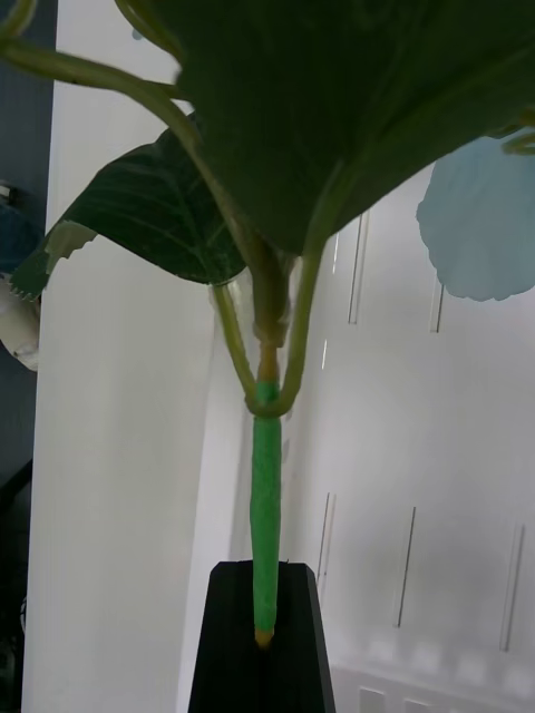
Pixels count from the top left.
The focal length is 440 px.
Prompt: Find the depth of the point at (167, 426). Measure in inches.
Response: 11.6in

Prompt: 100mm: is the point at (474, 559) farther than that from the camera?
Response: Yes

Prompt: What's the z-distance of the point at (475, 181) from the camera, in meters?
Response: 0.247m

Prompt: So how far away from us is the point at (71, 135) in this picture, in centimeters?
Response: 30.7cm

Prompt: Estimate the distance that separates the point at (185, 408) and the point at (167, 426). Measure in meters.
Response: 0.018m

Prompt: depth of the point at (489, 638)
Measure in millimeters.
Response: 248mm

